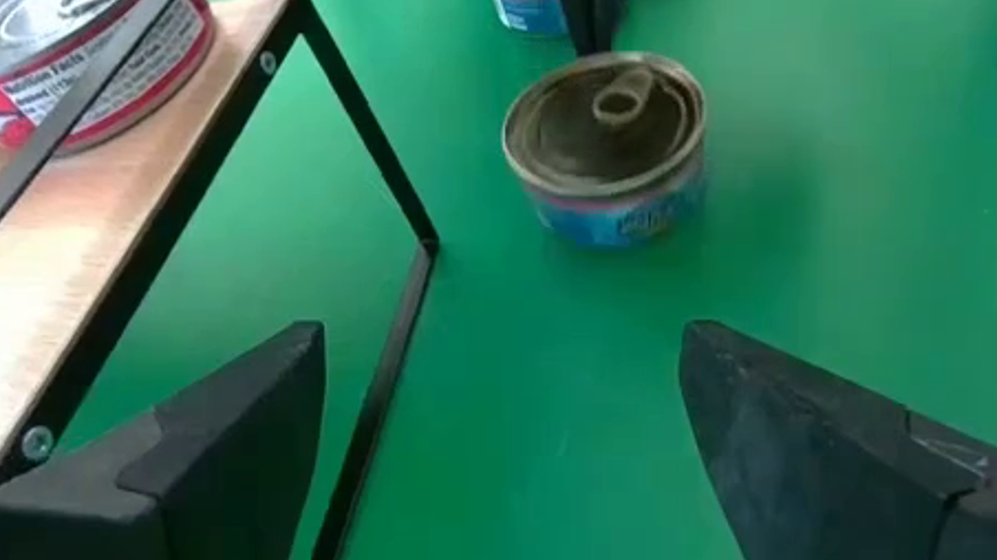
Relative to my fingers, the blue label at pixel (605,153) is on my right.
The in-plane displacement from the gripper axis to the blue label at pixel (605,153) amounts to 6.0 centimeters to the right and 2.1 centimeters down.
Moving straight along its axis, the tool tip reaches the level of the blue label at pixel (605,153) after 20.5 centimeters.
